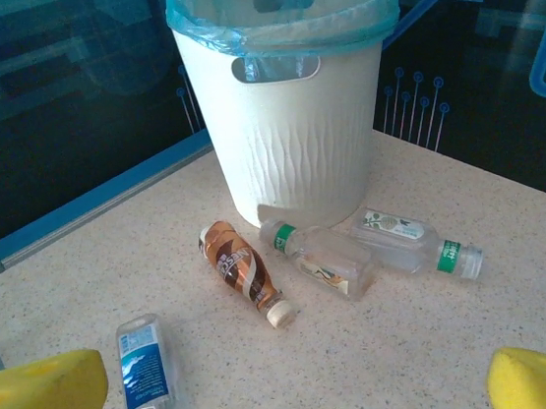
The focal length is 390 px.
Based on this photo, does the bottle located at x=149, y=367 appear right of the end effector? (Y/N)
N

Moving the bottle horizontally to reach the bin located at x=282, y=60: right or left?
Right

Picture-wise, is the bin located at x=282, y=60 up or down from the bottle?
Up

